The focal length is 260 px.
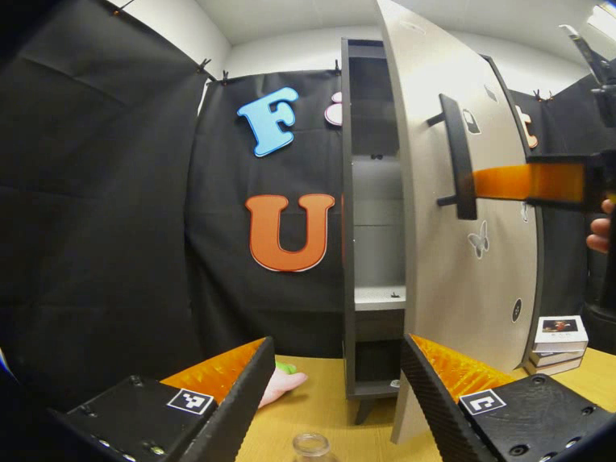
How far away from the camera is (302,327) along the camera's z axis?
2.707ft

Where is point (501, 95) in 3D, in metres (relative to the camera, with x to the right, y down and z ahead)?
(0.391, -0.328, 0.353)

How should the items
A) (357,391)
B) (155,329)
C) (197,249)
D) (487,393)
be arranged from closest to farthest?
(487,393), (357,391), (155,329), (197,249)

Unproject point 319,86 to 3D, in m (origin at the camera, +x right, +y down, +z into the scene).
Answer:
(0.027, -0.716, 0.970)

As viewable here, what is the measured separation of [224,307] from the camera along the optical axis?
91.0 cm

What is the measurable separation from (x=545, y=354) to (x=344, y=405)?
51.6 cm

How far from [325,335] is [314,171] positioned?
0.648m

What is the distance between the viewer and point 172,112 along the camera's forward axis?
0.793 meters

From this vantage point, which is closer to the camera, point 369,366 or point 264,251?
point 369,366

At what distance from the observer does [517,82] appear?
3.072 ft

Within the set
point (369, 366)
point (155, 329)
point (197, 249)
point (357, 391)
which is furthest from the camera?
point (197, 249)

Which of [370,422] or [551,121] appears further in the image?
[551,121]

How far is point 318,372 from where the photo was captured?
0.668 metres

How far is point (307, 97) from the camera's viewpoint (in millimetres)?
965

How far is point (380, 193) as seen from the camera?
2.130ft

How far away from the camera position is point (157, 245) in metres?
0.777

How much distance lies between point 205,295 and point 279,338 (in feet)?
1.093

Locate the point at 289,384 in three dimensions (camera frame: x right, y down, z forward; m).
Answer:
(-0.057, 0.390, 0.487)

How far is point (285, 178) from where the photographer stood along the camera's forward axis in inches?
36.01

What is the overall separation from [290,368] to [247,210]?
24.08 inches

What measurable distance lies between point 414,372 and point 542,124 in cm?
143.6

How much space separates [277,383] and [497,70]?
96.5 centimetres

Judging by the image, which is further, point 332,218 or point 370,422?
point 332,218
